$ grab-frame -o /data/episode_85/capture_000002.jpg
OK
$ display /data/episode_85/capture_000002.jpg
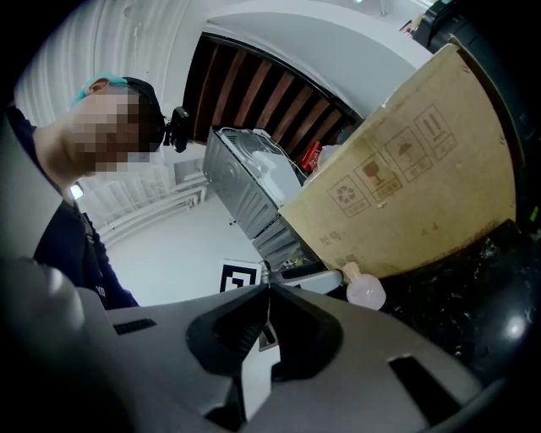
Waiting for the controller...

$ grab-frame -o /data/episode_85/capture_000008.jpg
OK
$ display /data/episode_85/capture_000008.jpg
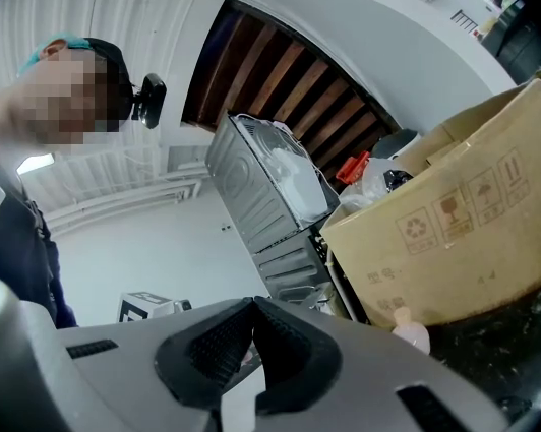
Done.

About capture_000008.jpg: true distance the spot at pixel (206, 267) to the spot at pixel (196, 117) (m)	2.0
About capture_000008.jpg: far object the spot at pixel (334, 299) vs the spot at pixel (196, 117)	spot at pixel (196, 117)
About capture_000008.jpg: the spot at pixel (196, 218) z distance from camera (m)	2.4
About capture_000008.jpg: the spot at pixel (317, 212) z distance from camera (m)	0.7
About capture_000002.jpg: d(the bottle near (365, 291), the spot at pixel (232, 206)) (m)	1.0
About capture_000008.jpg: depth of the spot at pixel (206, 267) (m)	2.1
